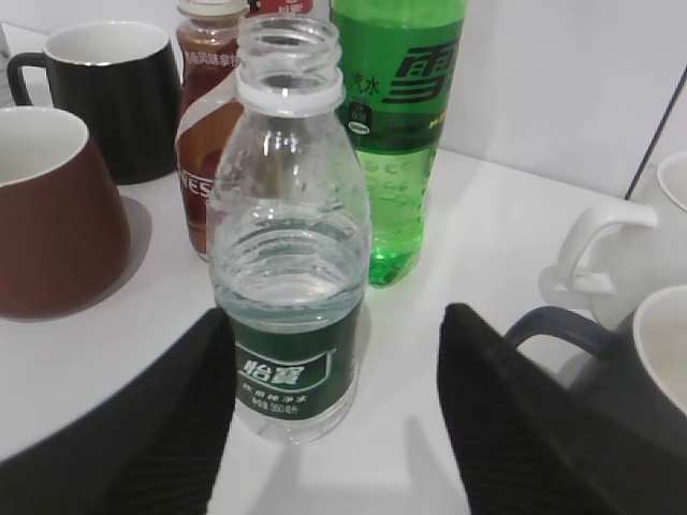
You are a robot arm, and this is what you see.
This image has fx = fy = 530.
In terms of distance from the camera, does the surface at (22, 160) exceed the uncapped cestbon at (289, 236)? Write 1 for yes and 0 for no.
1
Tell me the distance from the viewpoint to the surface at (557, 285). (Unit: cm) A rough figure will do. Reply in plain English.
The camera is separated from the surface at (557, 285) by 31 cm.
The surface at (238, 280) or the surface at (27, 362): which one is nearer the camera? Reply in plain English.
Of the surface at (27, 362) and the surface at (238, 280), the one nearer the lens is the surface at (238, 280).
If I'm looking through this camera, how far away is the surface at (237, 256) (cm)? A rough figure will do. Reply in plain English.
In camera coordinates, the surface at (237, 256) has a depth of 16 cm.
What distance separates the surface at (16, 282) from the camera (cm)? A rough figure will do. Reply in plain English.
Relative to the camera, the surface at (16, 282) sits at a depth of 25 cm.
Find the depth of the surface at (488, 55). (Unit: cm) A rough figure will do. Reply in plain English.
The surface at (488, 55) lies at roughly 39 cm from the camera.
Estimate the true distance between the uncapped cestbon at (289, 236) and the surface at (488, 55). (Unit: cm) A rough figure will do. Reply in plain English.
The actual distance between the uncapped cestbon at (289, 236) and the surface at (488, 55) is close to 29 cm.
